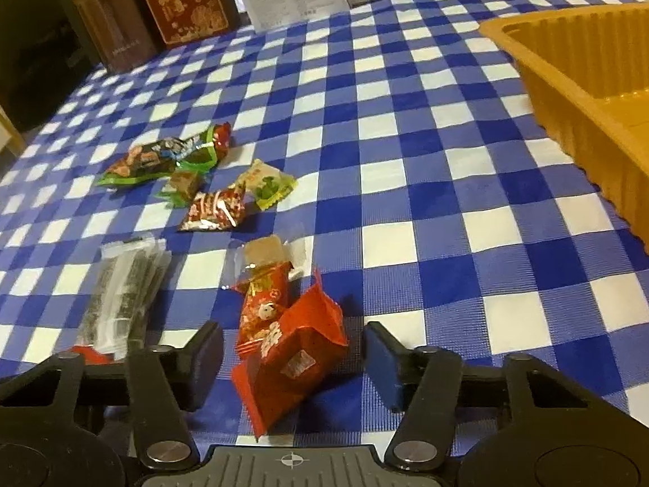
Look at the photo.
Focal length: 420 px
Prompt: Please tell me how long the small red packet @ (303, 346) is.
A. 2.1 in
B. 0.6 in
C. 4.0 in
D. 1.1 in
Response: A.

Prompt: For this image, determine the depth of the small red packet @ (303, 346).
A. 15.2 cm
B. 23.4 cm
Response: A.

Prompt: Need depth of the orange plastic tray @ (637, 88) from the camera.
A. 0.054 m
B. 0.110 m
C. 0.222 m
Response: C.

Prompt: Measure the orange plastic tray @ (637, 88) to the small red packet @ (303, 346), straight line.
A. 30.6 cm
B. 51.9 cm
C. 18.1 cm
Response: A.

